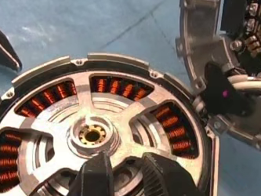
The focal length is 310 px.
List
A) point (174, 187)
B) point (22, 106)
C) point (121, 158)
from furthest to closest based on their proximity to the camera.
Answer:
1. point (22, 106)
2. point (121, 158)
3. point (174, 187)

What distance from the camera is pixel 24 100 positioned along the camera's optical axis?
0.429ft

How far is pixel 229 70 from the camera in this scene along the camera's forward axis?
11.9 cm

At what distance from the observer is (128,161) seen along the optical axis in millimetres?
111

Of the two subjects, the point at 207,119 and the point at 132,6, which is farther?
the point at 132,6

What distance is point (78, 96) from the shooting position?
134mm

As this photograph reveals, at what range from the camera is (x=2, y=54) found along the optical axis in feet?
0.554

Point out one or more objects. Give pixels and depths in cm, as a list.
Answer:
- spoked rotor (93,147): 10.8 cm

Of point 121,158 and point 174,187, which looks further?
point 121,158

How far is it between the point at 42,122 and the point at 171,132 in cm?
5.2

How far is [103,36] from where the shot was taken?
20.9 cm

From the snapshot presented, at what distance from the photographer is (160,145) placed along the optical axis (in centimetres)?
11.9

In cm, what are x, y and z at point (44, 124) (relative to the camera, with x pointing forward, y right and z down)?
(12.1, -3.5, 1.1)

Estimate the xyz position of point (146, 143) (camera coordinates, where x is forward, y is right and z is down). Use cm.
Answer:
(11.8, 0.6, 1.8)

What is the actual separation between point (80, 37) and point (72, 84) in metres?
0.076

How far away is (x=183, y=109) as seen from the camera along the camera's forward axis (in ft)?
0.425

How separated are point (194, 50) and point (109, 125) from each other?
47 mm

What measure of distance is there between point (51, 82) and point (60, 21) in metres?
0.092
